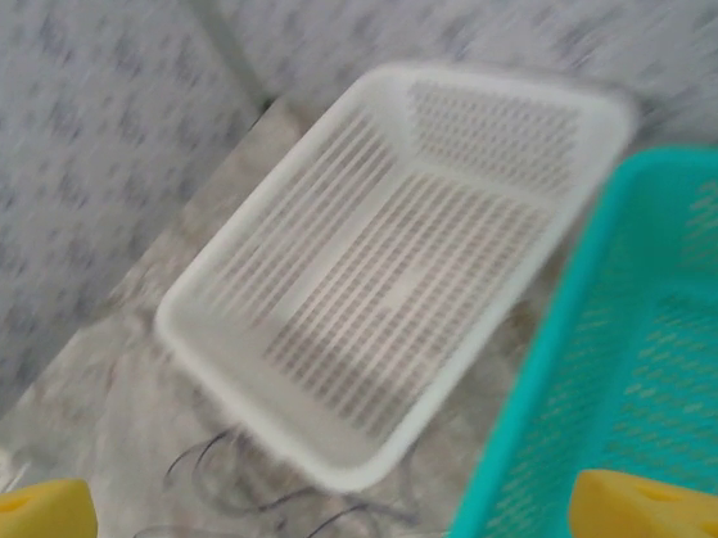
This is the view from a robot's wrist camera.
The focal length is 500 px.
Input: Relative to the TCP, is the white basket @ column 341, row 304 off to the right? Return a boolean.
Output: True
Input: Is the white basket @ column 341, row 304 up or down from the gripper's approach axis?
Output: down
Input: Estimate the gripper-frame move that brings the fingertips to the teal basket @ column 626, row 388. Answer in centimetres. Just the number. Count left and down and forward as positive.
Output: (-21.3, 13.0, 22.6)
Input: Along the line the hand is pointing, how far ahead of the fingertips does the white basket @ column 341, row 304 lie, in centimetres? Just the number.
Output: 37.7
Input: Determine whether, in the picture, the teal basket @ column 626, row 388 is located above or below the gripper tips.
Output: Above
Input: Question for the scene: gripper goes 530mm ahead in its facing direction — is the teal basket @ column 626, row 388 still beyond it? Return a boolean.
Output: False
